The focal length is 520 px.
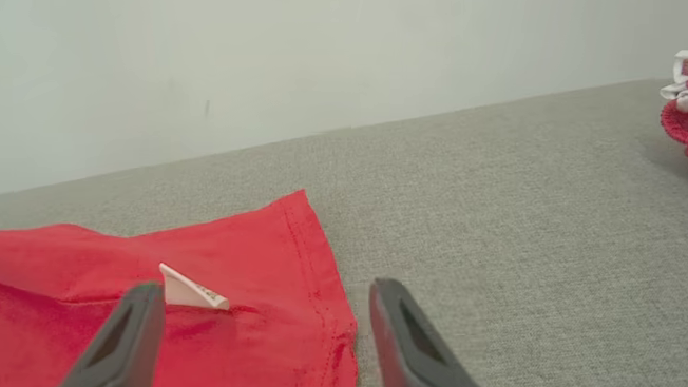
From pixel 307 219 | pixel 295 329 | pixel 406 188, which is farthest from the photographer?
pixel 406 188

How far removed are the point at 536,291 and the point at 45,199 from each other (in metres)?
0.393

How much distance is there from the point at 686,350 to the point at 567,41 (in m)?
0.497

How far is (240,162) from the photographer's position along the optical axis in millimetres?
433

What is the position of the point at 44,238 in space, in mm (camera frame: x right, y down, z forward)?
(-142, 20, 229)

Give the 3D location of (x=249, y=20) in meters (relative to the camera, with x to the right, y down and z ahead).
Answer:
(-0.106, -0.190, 0.597)

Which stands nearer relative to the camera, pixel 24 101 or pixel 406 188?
pixel 406 188

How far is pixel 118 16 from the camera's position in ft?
1.909

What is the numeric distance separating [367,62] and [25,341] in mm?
499

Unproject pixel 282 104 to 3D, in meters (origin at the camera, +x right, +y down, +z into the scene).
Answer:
(-0.075, -0.105, 0.636)

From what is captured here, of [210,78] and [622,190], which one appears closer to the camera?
[622,190]

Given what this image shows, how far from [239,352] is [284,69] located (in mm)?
473

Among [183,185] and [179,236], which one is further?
[183,185]

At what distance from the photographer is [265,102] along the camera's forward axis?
63.3 centimetres

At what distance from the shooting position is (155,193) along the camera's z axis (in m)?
0.396

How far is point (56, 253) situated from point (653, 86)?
1.536ft

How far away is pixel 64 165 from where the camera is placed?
0.639 m

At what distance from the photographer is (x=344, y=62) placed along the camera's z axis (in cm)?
62.3

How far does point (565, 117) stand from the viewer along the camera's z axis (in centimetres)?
41.8

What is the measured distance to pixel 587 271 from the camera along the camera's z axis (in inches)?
9.86

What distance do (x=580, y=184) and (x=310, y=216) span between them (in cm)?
15.9

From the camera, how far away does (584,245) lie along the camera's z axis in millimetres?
267

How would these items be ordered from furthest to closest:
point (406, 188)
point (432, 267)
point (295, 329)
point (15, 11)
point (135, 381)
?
point (15, 11) > point (406, 188) > point (432, 267) > point (295, 329) > point (135, 381)
